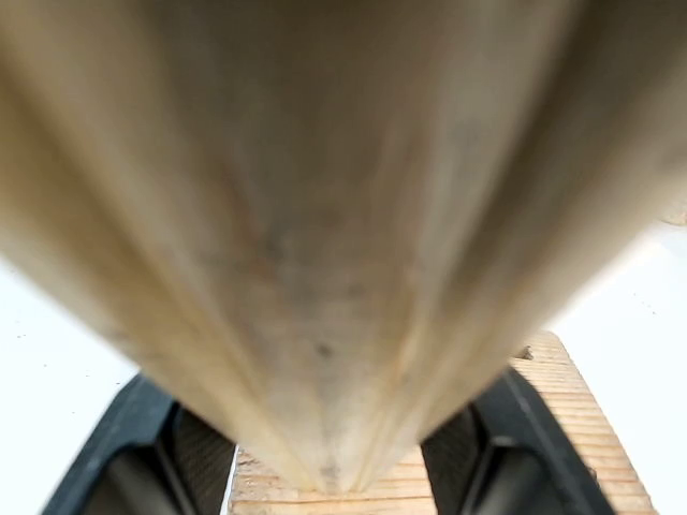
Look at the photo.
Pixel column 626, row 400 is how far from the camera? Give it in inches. 9.7 inches
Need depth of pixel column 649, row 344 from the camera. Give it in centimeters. 28.9 centimeters
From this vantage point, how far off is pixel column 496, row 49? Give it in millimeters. 35 millimeters
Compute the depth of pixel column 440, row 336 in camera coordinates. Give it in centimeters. 5.2 centimeters
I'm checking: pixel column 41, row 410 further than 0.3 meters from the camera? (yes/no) no
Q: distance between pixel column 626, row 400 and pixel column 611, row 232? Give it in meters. 0.287 meters
